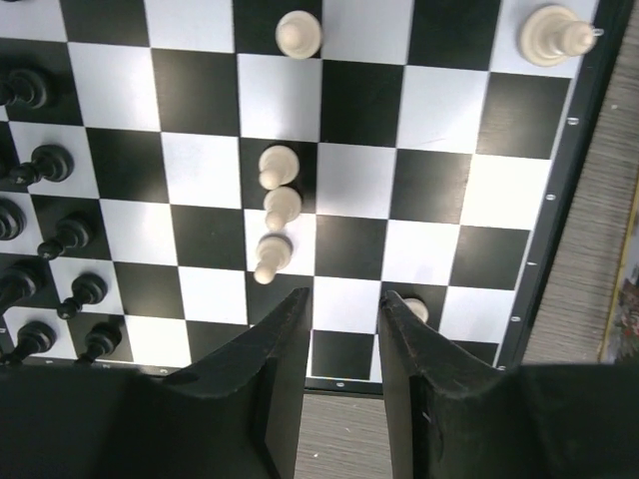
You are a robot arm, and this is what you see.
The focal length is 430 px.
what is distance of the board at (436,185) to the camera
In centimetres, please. 17.9 cm
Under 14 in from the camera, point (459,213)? yes
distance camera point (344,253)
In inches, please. 7.8 in
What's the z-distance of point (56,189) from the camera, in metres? 0.197 m
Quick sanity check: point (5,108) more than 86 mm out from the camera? yes
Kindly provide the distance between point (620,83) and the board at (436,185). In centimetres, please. 8.6 cm
